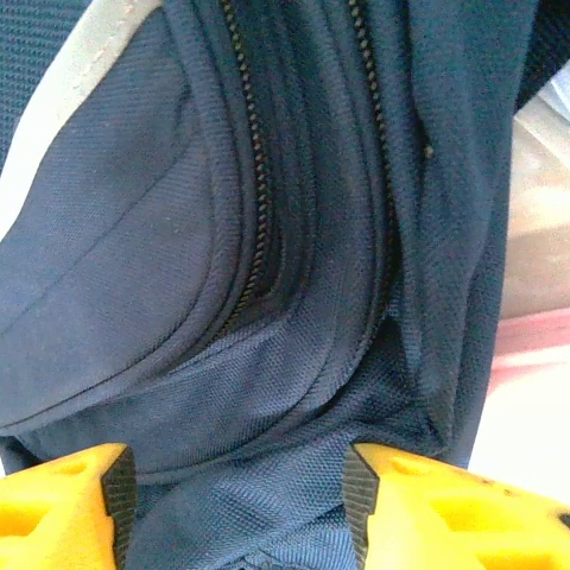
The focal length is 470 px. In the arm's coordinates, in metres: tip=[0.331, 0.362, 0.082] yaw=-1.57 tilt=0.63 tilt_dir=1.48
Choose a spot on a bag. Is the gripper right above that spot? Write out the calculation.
Bag: at (195, 232)
Spot straight below the gripper: (293, 413)
Error right in the image ≈ -0.017 m
Error up in the image ≈ 0.043 m
Image right, in the arm's axes = (cos(yaw), sin(yaw)) = (cos(-1.57), sin(-1.57)) = (0.001, -1.000)
Image up, in the arm's axes = (-sin(yaw), cos(yaw)) = (1.000, 0.001)
Move = error right × image right + error up × image up = -0.017 × (0.001, -1.000) + 0.043 × (1.000, 0.001) = (0.043, 0.017) m
New position = tip + move = (0.331, 0.362) + (0.043, 0.017) = (0.374, 0.379) m
Length of the move = √(0.043² + 0.017²) = 0.046 m
Lined up (within 0.02 m)? 0.046 ≥ 0.02, so no
